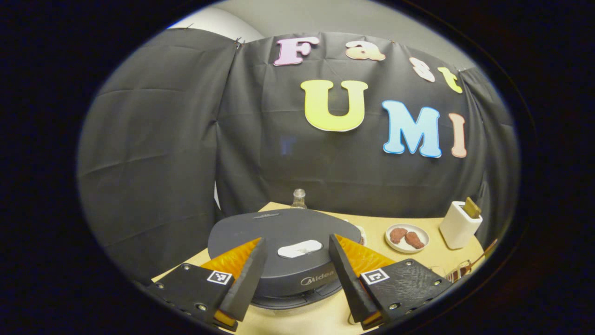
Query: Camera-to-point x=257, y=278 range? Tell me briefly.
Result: Point x=257, y=278 sits about 0.089 m away.
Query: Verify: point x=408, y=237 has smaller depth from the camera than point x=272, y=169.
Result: Yep
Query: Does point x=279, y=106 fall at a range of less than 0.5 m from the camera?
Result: Nope
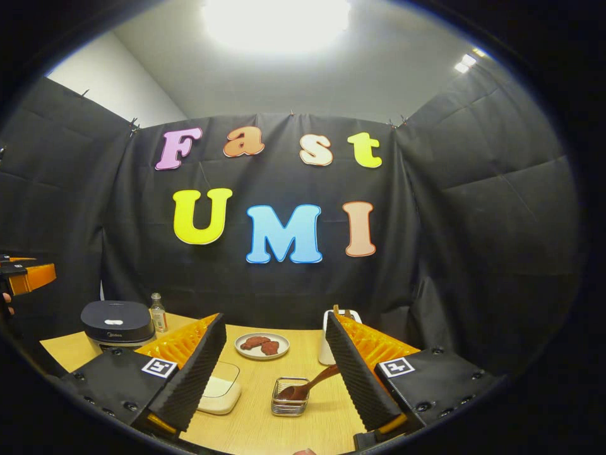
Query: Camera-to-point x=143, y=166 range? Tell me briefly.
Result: Point x=143, y=166 sits about 0.937 m away.
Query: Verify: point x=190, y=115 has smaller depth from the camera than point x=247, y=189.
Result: Nope
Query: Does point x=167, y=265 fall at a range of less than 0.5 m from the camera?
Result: Nope
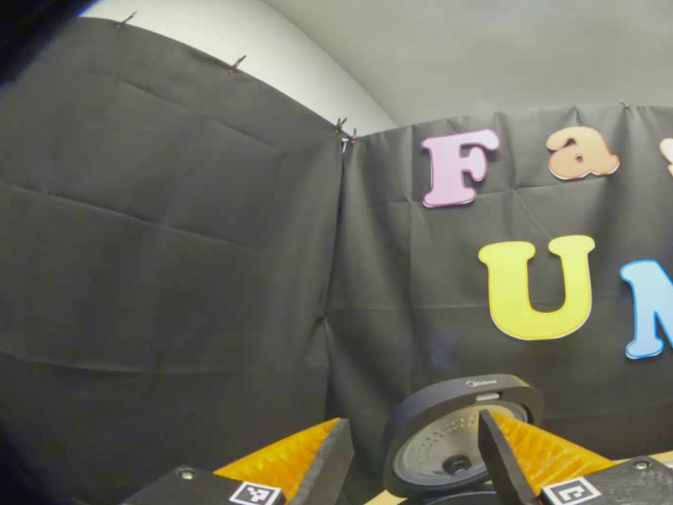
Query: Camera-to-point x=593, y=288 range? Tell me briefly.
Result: Point x=593, y=288 sits about 0.628 m away.
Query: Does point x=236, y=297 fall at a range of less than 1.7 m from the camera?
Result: Yep
